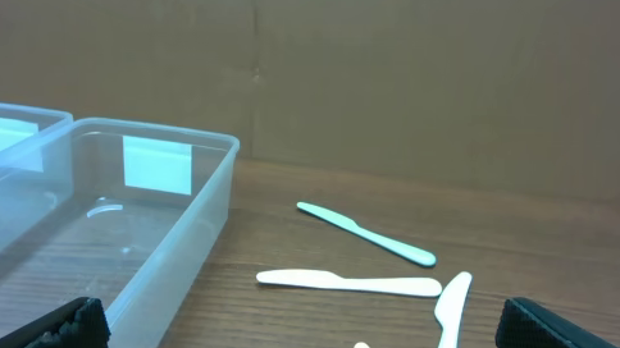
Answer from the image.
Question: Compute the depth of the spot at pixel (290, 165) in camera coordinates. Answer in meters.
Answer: 0.640 meters

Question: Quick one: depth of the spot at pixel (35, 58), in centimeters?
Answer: 60.4 centimeters

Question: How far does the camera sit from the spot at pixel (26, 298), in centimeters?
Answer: 33.9 centimeters

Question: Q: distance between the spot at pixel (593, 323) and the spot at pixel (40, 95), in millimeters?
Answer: 767 millimeters

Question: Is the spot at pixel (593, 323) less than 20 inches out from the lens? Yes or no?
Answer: yes

